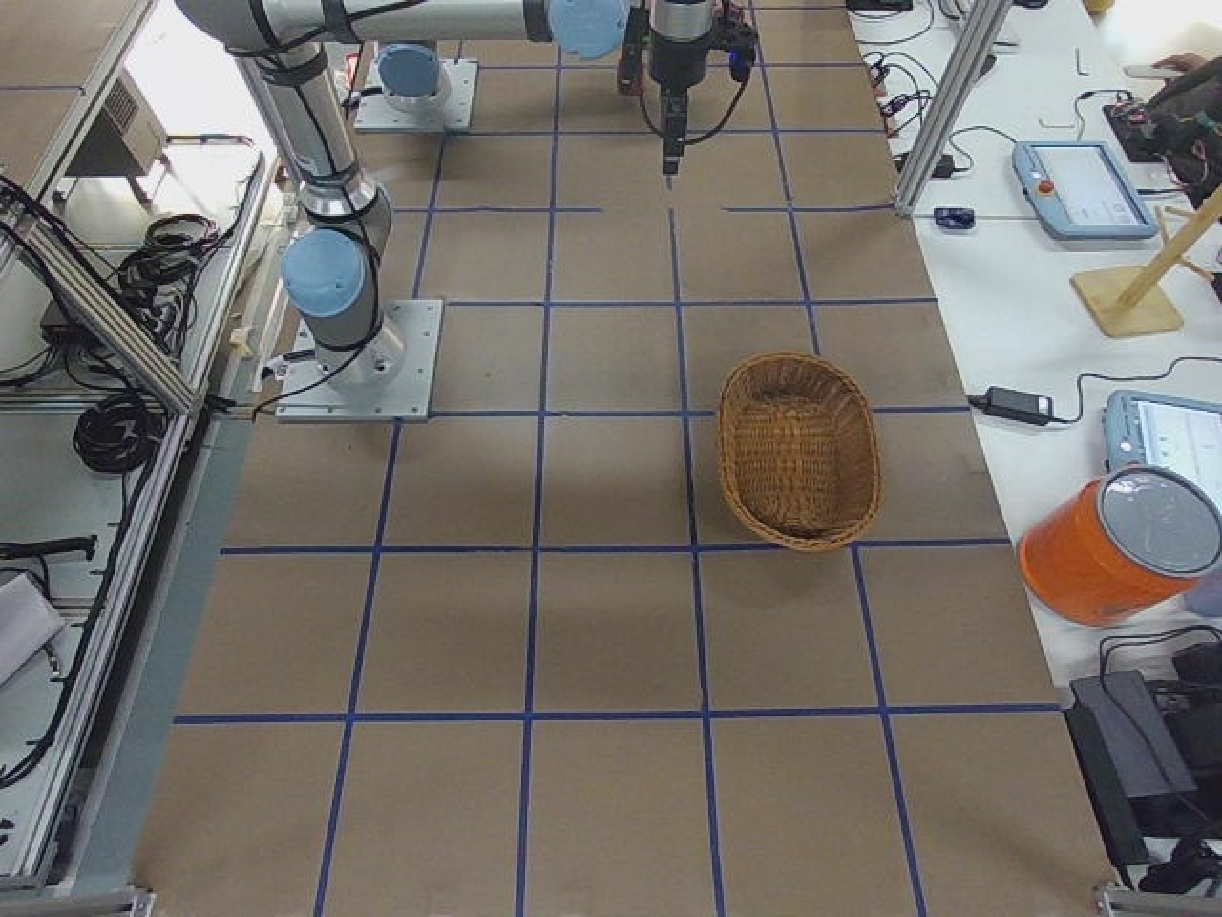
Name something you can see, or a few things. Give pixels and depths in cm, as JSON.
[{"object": "wooden stand", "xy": [1125, 300], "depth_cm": 137.0}, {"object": "coiled black cables", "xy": [119, 434], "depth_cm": 198.9}, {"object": "orange bucket with lid", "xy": [1125, 543], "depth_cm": 91.9}, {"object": "woven wicker basket", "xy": [799, 432], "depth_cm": 114.1}, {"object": "aluminium frame rail", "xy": [976, 41], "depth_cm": 110.2}, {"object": "black power brick", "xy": [995, 400], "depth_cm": 126.6}]
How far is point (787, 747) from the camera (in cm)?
92.5
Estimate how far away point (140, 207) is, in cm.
236.8
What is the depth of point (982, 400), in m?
1.267
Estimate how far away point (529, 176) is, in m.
1.471
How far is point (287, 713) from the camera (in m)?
0.951
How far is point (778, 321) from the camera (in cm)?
127.5
